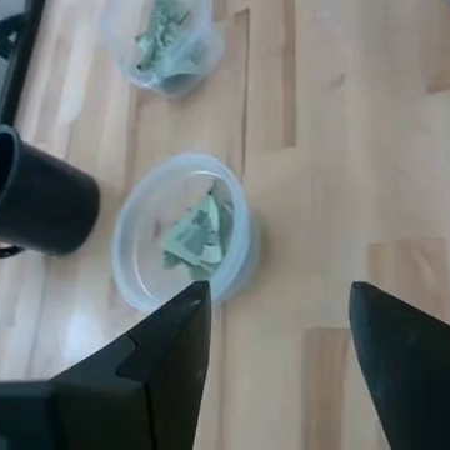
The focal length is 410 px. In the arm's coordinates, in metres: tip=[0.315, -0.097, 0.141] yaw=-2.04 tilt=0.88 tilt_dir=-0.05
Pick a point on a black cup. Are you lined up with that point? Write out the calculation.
Black cup: at (25, 199)
Going straight down, the gripper lands at: (376, 358)
Error right in the image: about -0.243 m
Error up in the image: about 0.128 m
Image right, in the arm's axes = (cos(yaw), sin(yaw)) = (cos(-2.04), sin(-2.04)) = (-0.452, -0.892)
Image up, in the arm's axes = (-sin(yaw), cos(yaw)) = (0.892, -0.452)
Move = error right * image right + error up * image up = -0.243 * (-0.452, -0.892) + 0.128 * (0.892, -0.452) = (0.224, 0.159) m
Target = tip + move = (0.315, -0.097) + (0.224, 0.159) = (0.539, 0.062) m
Distance to move = sqrt(0.224^2 + 0.159^2) = 0.275 m
Lined up (within 0.02 m)? 0.275 >= 0.02, so no
